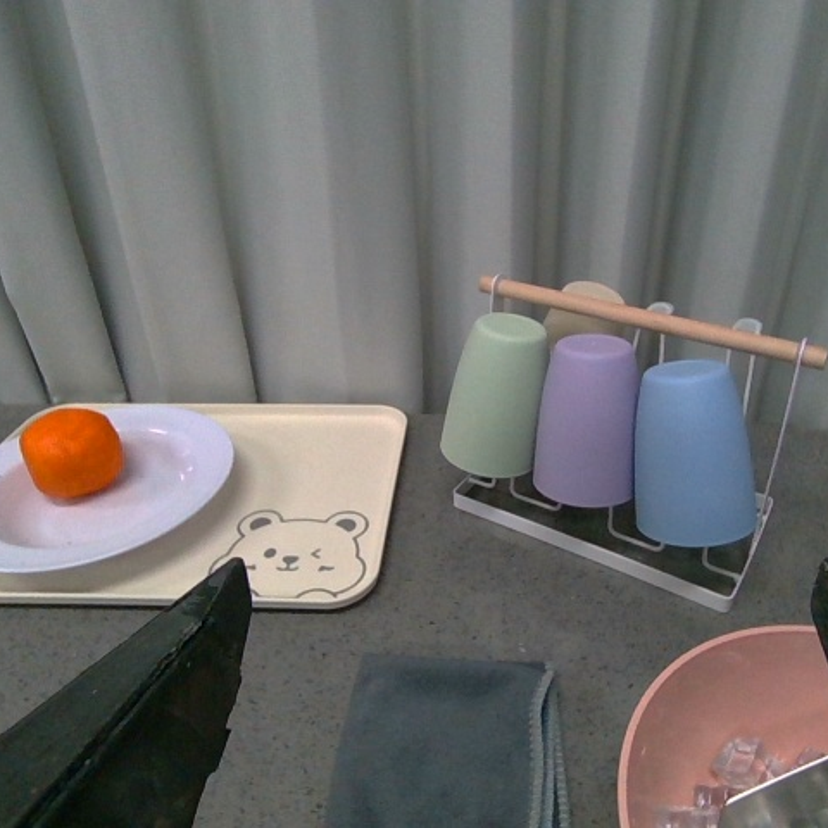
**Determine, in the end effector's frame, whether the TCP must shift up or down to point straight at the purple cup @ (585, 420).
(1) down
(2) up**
1

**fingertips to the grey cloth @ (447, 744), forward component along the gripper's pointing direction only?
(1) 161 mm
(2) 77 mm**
1

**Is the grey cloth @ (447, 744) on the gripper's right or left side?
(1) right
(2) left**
2

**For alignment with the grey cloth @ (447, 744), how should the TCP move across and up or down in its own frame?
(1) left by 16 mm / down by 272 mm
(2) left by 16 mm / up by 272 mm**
1

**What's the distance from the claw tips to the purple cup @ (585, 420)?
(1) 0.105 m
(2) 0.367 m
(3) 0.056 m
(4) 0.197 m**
2

